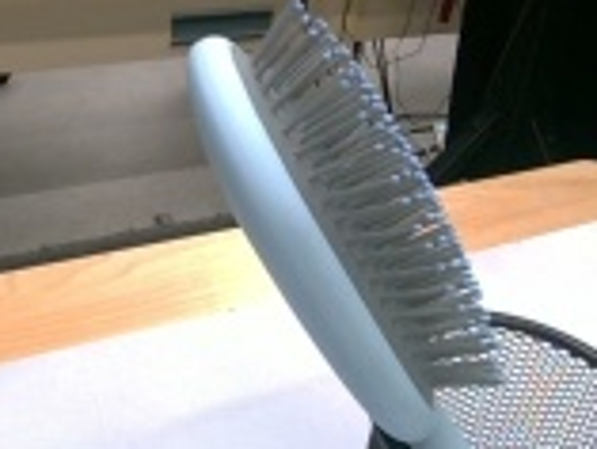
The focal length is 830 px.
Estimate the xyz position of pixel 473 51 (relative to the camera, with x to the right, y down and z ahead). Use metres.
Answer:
(0.322, -0.324, 1.547)

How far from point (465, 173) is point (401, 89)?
409 mm

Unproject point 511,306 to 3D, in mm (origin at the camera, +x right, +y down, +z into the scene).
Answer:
(115, 43, 466)

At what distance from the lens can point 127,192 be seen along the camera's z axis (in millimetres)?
1704

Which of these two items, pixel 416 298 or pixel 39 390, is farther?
pixel 39 390

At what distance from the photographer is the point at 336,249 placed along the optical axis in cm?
18.0

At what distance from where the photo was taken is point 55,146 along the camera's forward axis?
1828mm

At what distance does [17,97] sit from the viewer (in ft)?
6.606

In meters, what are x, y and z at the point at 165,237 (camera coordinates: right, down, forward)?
(-0.261, 0.024, 1.598)

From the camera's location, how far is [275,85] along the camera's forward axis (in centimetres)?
18.0

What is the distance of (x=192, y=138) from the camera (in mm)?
1941

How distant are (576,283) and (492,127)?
1.083 metres

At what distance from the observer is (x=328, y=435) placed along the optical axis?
1.202 ft

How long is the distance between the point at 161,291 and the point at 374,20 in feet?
4.406

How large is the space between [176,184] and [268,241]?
1598 mm

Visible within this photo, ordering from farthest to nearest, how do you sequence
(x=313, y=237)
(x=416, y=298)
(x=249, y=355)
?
(x=249, y=355) > (x=416, y=298) > (x=313, y=237)

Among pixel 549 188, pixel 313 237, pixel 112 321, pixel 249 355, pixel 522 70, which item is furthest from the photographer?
pixel 522 70

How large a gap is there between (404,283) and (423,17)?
1662 millimetres

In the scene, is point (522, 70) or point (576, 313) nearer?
point (576, 313)

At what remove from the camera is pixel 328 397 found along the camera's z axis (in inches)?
15.19

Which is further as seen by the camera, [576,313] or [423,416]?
[576,313]

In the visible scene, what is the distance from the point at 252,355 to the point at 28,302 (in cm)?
13.0

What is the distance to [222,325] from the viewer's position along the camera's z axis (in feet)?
1.367
